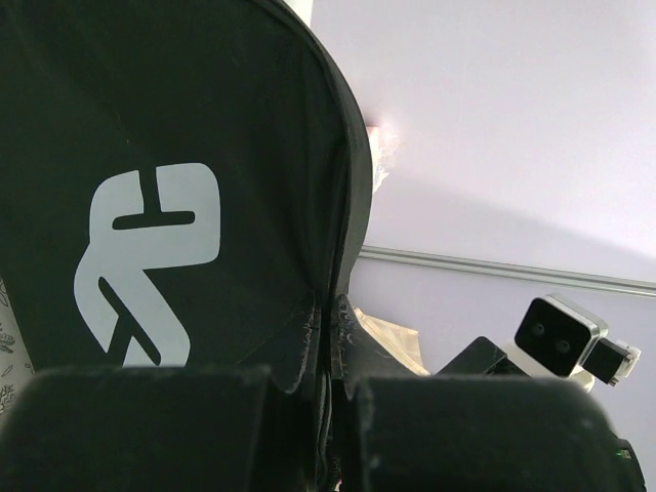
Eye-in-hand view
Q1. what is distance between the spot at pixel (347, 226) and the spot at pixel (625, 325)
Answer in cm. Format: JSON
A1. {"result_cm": 107.2}

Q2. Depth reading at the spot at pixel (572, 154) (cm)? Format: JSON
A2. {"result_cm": 59.1}

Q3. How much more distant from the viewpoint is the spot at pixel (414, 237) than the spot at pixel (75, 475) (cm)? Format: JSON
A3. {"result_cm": 96.4}

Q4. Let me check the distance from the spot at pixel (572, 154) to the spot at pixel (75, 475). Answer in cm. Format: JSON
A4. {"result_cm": 69.8}

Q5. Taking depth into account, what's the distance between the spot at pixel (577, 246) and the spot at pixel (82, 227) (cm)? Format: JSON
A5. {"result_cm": 92.0}

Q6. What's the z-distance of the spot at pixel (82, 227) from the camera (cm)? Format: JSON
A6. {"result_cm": 20.0}

